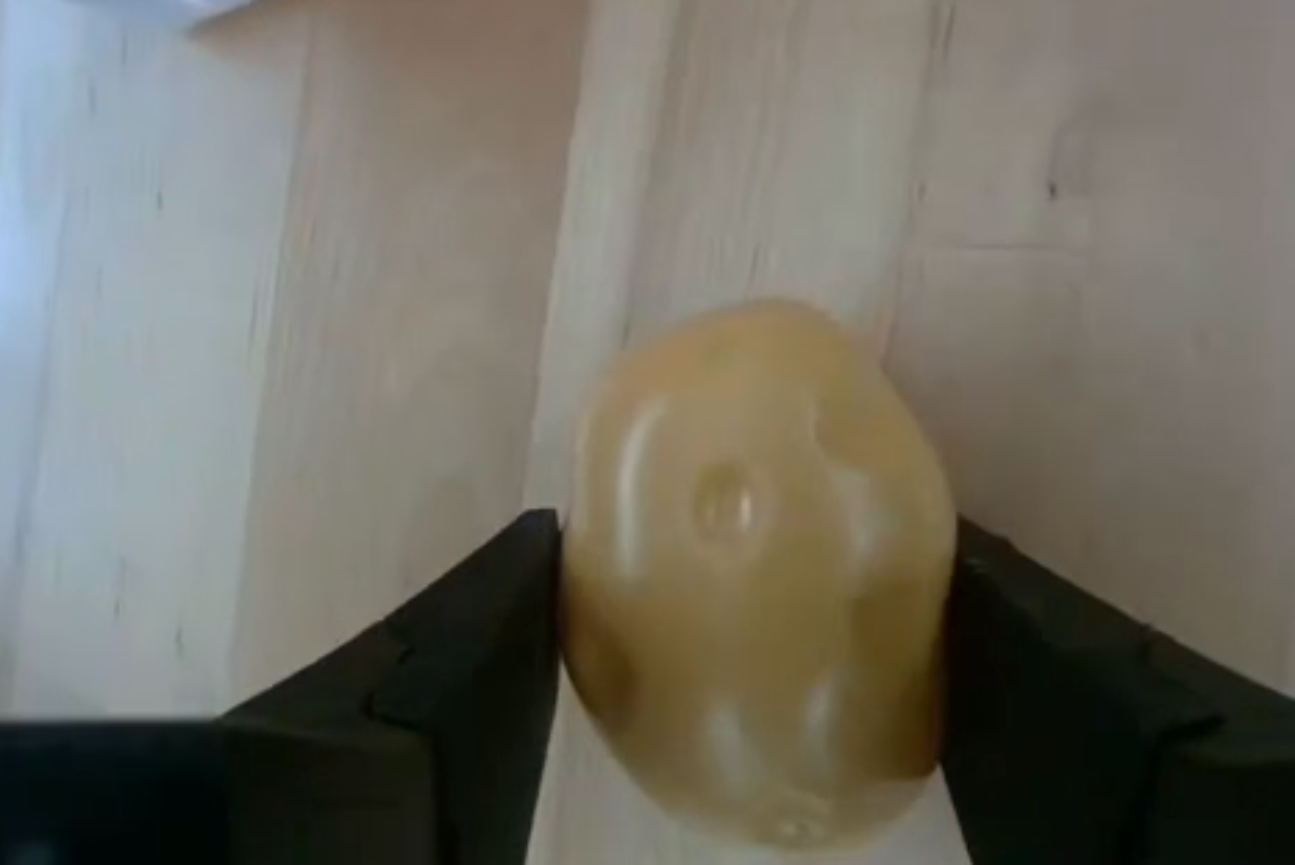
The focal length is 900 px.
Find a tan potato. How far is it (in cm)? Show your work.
Position in the image: (757, 538)
Opposite edges: (735, 835), (779, 300)
Size in the image = sqrt((779 - 735)^2 + (835 - 300)^2) = 537 px
Real size ≈ 5.1 cm
Depth = focal length * real size / size in the image = 900 * 5.1 / 537 = 8.5 cm
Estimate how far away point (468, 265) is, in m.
0.124
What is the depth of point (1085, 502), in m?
0.100
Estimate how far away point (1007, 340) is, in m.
0.102
